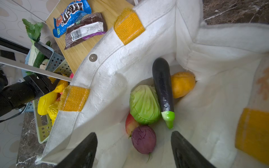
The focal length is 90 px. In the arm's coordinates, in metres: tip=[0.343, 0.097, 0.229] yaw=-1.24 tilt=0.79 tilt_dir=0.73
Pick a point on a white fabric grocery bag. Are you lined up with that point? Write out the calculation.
White fabric grocery bag: pixel (109, 65)
Going straight down, the gripper lands at: (155, 120)
Offset right in the image ≈ -0.068 m
Offset up in the image ≈ 0.101 m
Image right, in the arm's axes = (cos(yaw), sin(yaw)) = (cos(-1.24), sin(-1.24)) = (0.325, -0.946)
Image up, in the arm's axes = (-sin(yaw), cos(yaw)) = (0.946, 0.325)
Move = offset right * image right + offset up * image up = -0.068 * (0.325, -0.946) + 0.101 * (0.946, 0.325) = (0.073, 0.097) m
New position = tip + move = (0.343, 0.097) + (0.073, 0.097) = (0.416, 0.194) m
Length of the move = sqrt(0.073^2 + 0.097^2) = 0.121 m
Lined up (within 0.02 m)? 0.121 >= 0.02, so no
